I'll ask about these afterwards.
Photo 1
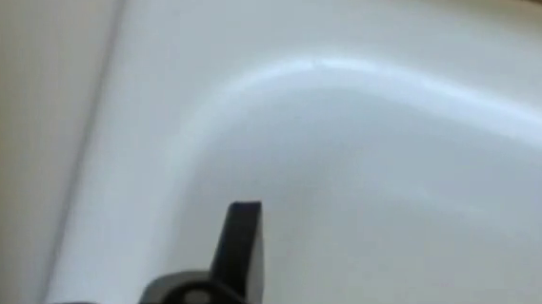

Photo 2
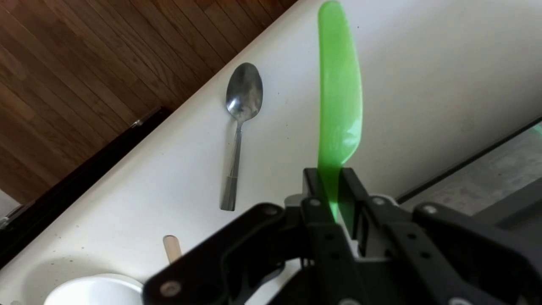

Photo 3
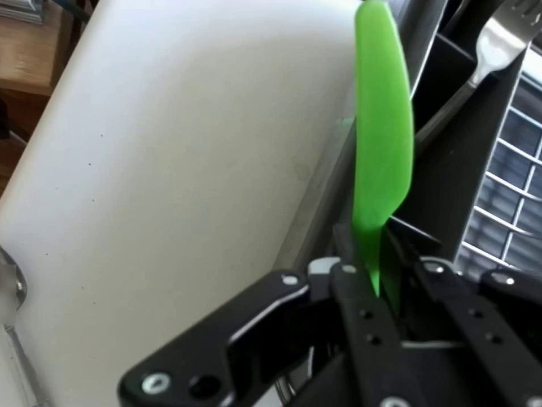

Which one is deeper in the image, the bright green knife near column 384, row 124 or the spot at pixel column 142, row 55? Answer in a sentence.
Ranking the spot at pixel column 142, row 55 and the bright green knife near column 384, row 124 by depth, the farther comes out as the spot at pixel column 142, row 55.
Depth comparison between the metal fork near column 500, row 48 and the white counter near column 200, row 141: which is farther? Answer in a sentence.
When the metal fork near column 500, row 48 and the white counter near column 200, row 141 are compared by camera distance, the farther is the white counter.
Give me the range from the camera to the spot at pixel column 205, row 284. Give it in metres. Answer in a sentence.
The image puts the spot at pixel column 205, row 284 at a depth of 0.318 meters.
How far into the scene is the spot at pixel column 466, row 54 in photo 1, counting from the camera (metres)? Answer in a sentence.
Relative to the camera, the spot at pixel column 466, row 54 in photo 1 sits at a depth of 0.231 meters.
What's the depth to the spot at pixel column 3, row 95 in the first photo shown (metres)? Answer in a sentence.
Measured from the camera, the spot at pixel column 3, row 95 in the first photo shown is 0.290 meters away.
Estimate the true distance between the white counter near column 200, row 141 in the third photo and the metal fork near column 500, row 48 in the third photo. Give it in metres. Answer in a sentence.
The vector from the white counter near column 200, row 141 in the third photo to the metal fork near column 500, row 48 in the third photo has a length of 0.211 meters.
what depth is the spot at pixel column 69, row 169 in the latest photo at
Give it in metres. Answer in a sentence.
The z-distance from the camera to the spot at pixel column 69, row 169 in the latest photo is 0.305 meters.
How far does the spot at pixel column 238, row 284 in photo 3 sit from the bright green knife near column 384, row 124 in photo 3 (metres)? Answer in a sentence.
distance from the bright green knife near column 384, row 124 in photo 3 to the spot at pixel column 238, row 284 in photo 3 is roughly 0.209 meters
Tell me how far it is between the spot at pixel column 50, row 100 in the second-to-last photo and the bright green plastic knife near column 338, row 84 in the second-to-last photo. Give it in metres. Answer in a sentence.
From the spot at pixel column 50, row 100 in the second-to-last photo to the bright green plastic knife near column 338, row 84 in the second-to-last photo it is 1.466 meters.
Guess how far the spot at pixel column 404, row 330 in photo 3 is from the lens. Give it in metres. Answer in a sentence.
The spot at pixel column 404, row 330 in photo 3 appears at a camera distance of 0.133 meters.
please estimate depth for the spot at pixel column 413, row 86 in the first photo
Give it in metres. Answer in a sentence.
In camera coordinates, the spot at pixel column 413, row 86 in the first photo has a depth of 0.238 meters.
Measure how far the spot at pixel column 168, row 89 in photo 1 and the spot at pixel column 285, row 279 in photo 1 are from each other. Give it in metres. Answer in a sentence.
A string stretched from the spot at pixel column 168, row 89 in photo 1 to the spot at pixel column 285, row 279 in photo 1 would measure 0.084 meters.
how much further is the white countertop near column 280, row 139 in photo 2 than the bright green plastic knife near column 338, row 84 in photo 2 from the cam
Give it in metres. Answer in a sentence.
Depth-wise, the white countertop near column 280, row 139 in photo 2 exceeds the bright green plastic knife near column 338, row 84 in photo 2 by 0.165 meters.
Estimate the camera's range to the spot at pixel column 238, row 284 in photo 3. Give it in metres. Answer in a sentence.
Along the camera's viewing axis, the spot at pixel column 238, row 284 in photo 3 is 0.324 meters out.
